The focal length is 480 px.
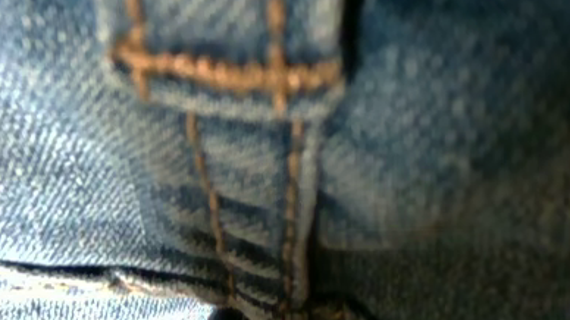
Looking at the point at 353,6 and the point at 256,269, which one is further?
the point at 256,269

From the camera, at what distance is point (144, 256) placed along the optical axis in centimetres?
7.7

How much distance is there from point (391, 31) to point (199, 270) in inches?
1.90

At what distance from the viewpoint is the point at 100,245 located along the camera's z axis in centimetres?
7.5

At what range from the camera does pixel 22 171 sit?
6.3cm

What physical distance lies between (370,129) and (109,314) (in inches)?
2.33

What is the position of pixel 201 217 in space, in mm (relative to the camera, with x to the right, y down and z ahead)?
(-12, 8, 70)

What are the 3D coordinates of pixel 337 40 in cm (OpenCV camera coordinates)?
(0.5, -1.3, 5.1)

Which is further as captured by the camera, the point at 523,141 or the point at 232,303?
the point at 232,303

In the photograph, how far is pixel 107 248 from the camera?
2.96 inches

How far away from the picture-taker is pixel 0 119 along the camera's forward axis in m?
0.058

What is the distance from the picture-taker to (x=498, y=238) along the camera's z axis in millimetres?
58

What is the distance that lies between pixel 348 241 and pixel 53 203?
43 millimetres

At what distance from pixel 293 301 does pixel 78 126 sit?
0.134ft

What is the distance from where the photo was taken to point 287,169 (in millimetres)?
61

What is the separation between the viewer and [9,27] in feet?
0.167
